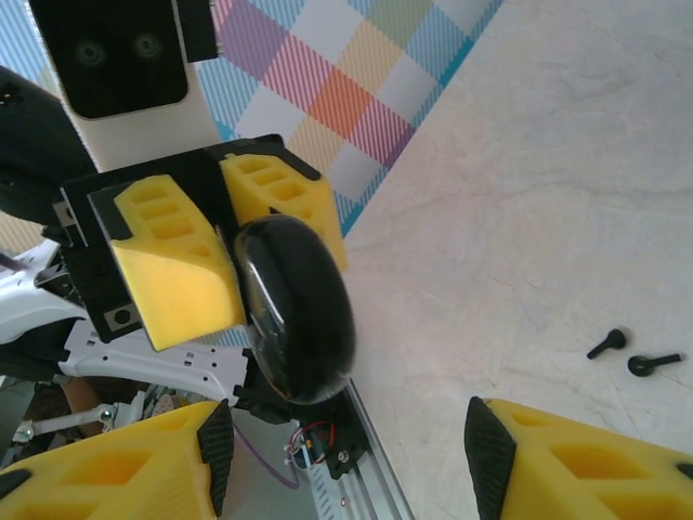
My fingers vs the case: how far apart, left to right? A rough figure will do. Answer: Left 1 cm.
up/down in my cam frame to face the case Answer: Up.
